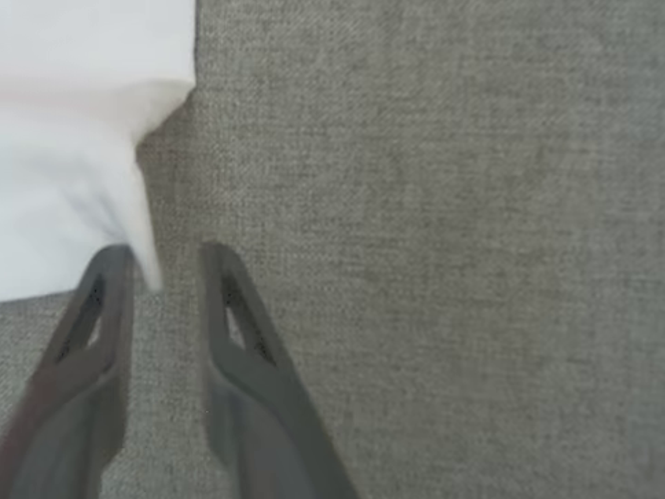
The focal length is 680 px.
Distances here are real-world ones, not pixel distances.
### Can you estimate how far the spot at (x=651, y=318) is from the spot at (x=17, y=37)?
Around 5.0 inches, point to point.

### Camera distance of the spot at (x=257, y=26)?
5.1 inches or so.

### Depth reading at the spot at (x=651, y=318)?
The depth is 4.9 inches.

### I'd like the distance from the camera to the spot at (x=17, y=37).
It's 5.0 inches away.

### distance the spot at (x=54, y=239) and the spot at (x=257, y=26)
Approximately 2.3 inches.

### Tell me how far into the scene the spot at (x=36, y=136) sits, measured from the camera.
The camera is 4.5 inches from the spot at (x=36, y=136).

